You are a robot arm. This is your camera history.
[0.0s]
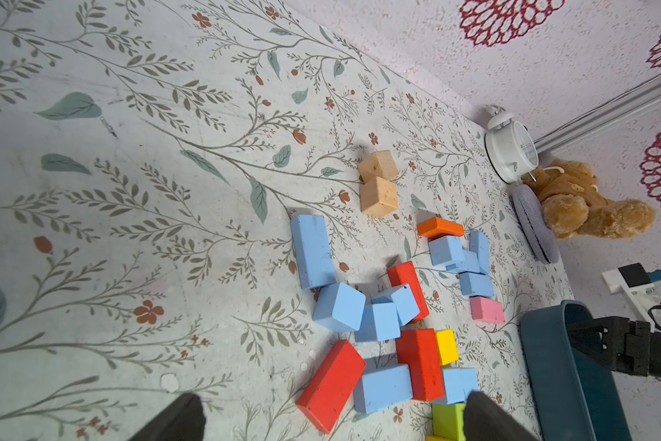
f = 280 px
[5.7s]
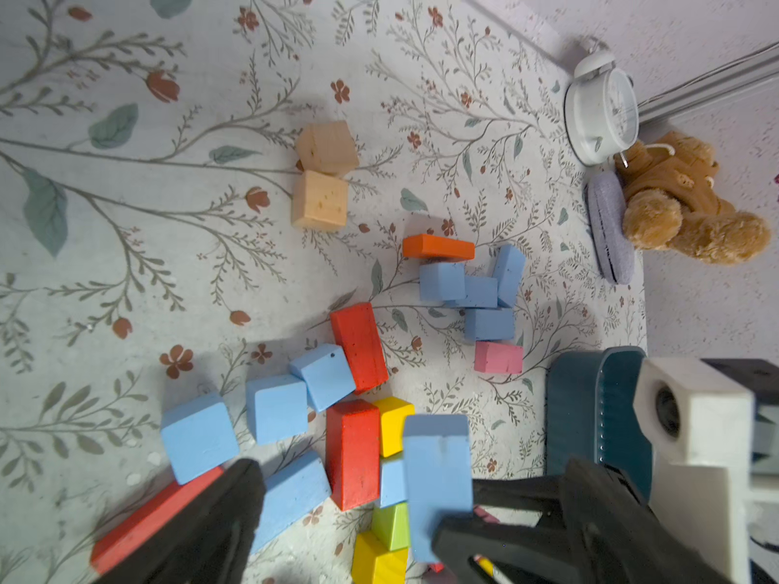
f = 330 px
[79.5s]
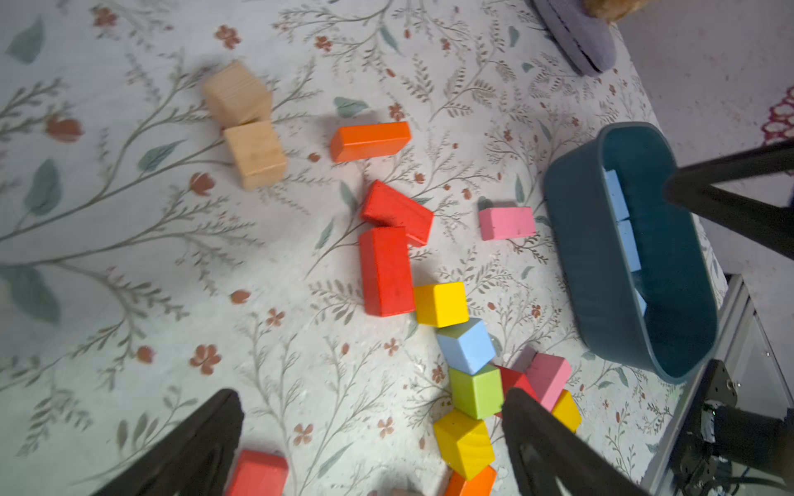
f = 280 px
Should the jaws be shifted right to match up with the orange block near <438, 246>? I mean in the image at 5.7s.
yes

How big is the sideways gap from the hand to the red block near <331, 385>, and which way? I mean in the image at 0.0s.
Estimate: 0.006 m to the left.

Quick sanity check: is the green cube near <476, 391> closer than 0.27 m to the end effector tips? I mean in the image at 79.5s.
yes

